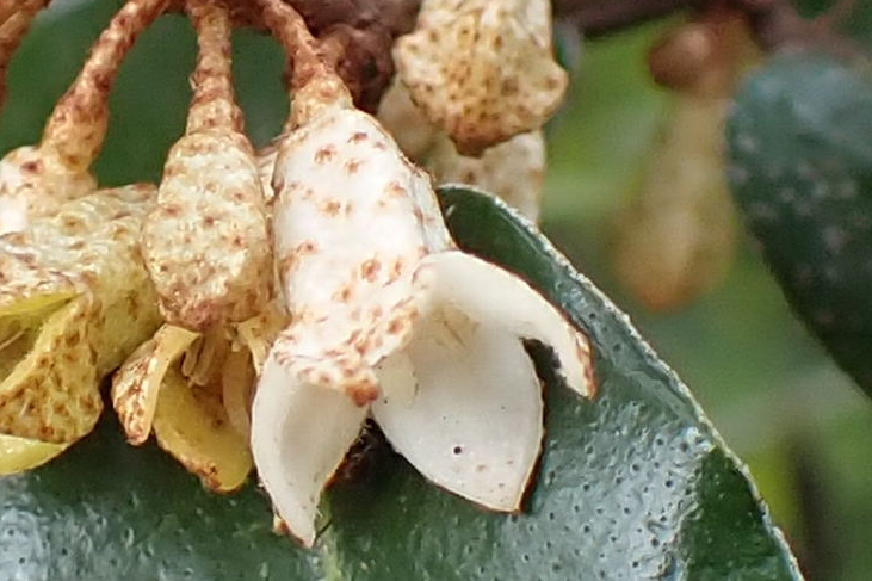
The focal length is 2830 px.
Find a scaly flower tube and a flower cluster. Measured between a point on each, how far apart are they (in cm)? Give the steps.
Scaly flower tube: at (388, 321), depth: about 7.0 cm
Flower cluster: at (129, 266), depth: about 7.5 cm
Difference across the image: about 0.7 cm
Depth difference = 7.5 - 7.0 = 0.5 cm
Straight-line distance = sqrt(difference across the image^2 + depth difference^2) = sqrt(0.7^2 + 0.5^2) = 0.9 cm
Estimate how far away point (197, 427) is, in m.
0.075
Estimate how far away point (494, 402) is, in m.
0.074
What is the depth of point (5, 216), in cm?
7.8
